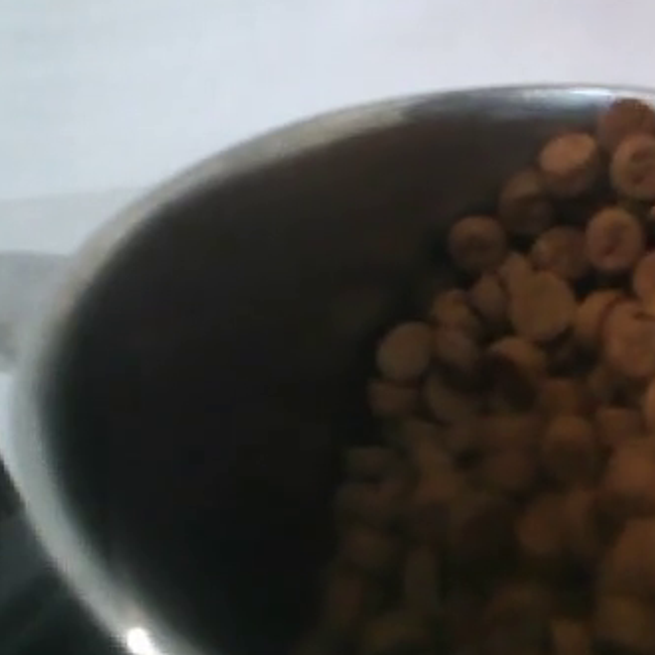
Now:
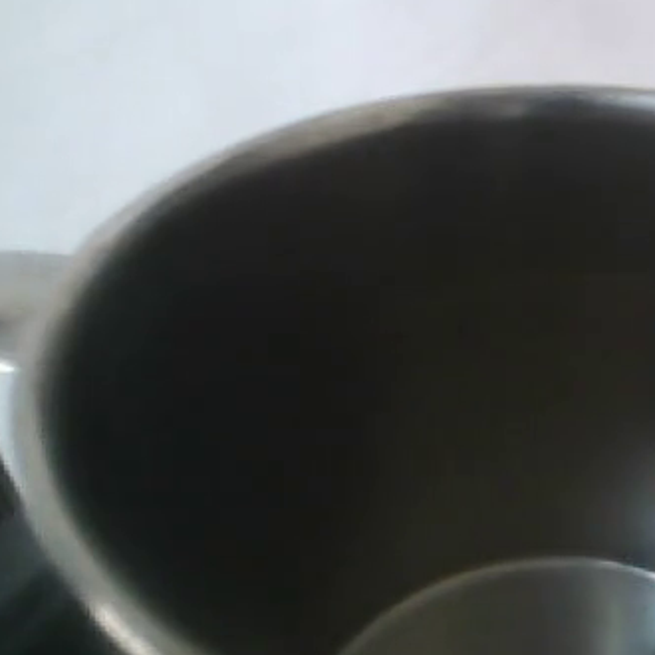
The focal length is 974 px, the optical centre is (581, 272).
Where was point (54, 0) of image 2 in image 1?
out of view
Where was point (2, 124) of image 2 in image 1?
out of view
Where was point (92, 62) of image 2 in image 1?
out of view
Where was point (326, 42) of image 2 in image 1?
out of view
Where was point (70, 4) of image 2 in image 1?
out of view
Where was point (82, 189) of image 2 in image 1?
out of view
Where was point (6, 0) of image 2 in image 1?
out of view
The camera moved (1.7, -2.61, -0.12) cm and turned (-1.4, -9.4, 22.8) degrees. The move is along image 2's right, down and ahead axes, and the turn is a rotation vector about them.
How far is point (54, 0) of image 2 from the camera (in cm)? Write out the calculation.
Match in image 1: out of view, so can't triangulate
Estimated depth ≈ 27.8 cm
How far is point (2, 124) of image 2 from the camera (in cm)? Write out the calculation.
Match in image 1: out of view, so can't triangulate
Estimated depth ≈ 27.4 cm
